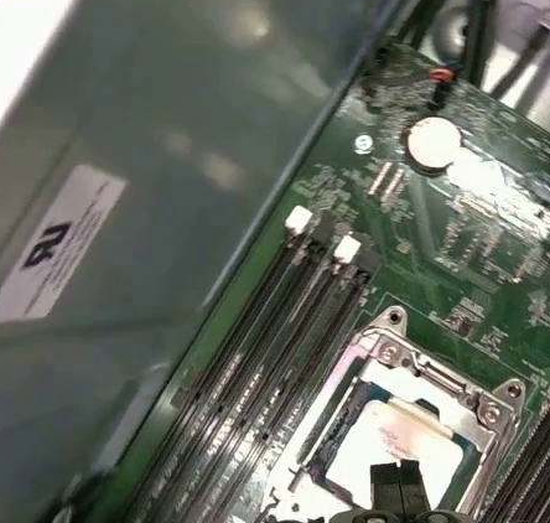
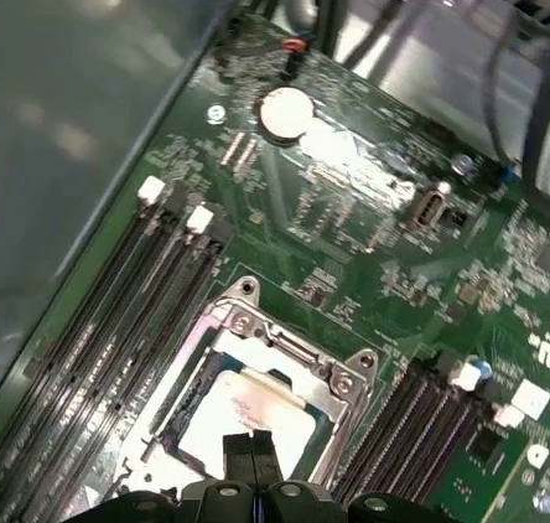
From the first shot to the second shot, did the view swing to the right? Yes
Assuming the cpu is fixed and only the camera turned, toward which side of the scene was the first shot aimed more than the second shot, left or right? Left
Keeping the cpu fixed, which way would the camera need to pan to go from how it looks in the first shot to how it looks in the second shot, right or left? Right
